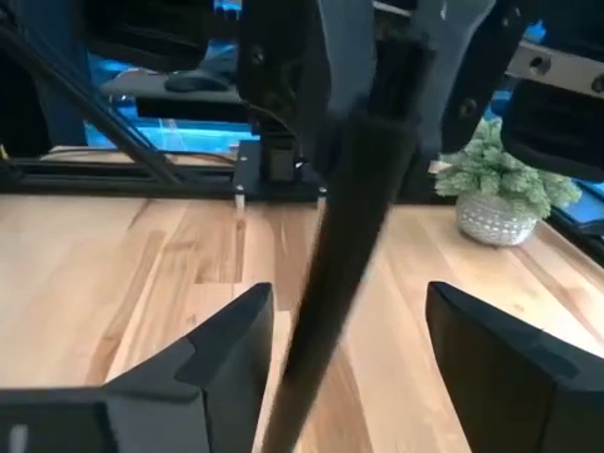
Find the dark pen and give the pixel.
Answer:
(341, 239)

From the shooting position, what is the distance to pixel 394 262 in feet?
1.417

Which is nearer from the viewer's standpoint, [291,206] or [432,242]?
[432,242]

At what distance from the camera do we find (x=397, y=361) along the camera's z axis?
309 mm

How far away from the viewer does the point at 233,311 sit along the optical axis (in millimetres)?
86

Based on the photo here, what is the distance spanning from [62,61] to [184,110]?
354 millimetres

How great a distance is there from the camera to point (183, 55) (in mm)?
138

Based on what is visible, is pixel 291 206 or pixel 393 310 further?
pixel 291 206

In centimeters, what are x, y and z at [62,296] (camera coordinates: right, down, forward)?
(-20.4, 6.0, 35.4)

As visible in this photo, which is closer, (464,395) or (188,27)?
(464,395)

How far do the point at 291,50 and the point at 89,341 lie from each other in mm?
274

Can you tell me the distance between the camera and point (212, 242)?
0.446 m

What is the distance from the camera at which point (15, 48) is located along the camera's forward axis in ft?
1.436

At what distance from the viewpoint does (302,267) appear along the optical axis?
1.358 ft

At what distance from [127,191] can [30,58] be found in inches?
6.83

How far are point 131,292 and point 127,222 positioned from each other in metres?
0.132

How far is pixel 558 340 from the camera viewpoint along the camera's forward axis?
0.069 meters

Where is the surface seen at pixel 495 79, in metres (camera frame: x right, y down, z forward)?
(0.049, -0.037, 0.101)
